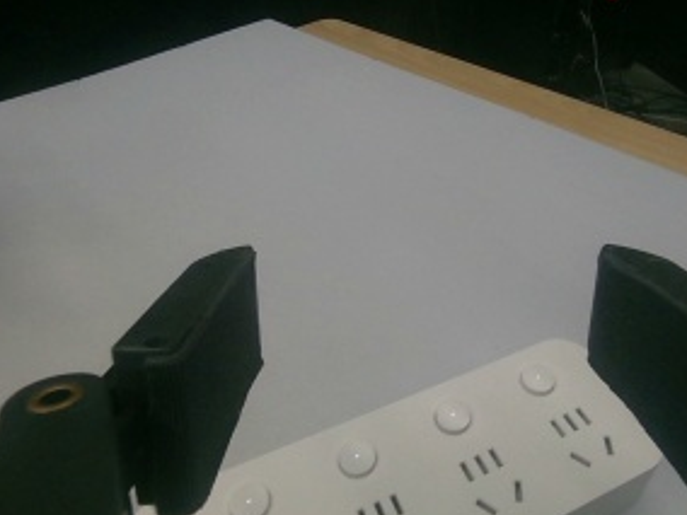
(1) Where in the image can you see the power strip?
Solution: (x=439, y=465)
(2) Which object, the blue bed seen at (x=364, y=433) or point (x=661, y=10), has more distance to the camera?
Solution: I don't see any blue bed in this image.
